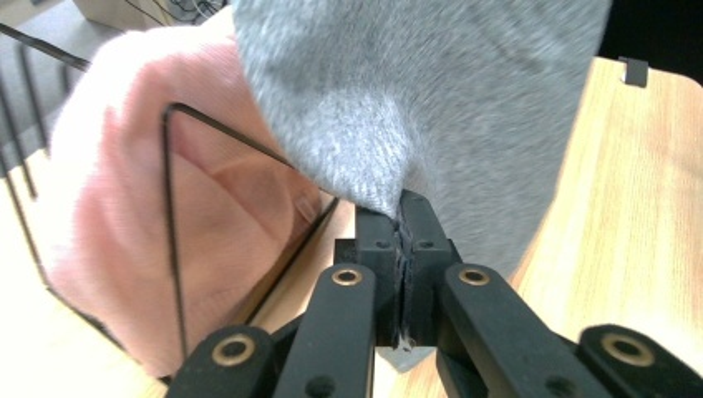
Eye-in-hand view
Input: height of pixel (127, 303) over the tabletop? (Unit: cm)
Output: Roughly 10.8 cm.
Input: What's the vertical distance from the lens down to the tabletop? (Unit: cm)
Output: Roughly 26.6 cm.
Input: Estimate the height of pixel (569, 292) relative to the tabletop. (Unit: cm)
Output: Roughly 0.0 cm.
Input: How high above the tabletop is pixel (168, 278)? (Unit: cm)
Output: Roughly 10.4 cm.
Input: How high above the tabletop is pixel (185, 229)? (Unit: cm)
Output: Roughly 11.6 cm.
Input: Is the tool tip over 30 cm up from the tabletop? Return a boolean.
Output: False.
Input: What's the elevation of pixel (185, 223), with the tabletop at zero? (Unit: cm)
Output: Roughly 11.9 cm.
